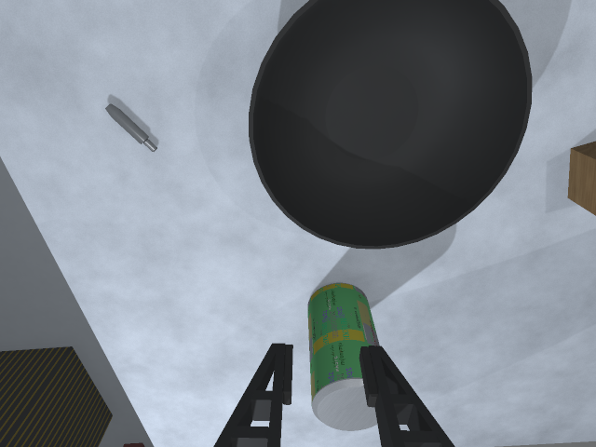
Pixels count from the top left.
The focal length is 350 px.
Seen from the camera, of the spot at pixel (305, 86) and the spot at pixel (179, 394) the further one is the spot at pixel (179, 394).
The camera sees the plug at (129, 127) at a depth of 27.9 centimeters.
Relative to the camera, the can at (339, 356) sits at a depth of 28.5 centimeters.
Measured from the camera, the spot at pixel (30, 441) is 141.5 centimeters away.
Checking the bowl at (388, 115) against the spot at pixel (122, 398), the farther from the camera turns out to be the spot at pixel (122, 398).
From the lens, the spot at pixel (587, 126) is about 28.9 centimeters away.
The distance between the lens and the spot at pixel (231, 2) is 24.5 centimeters.
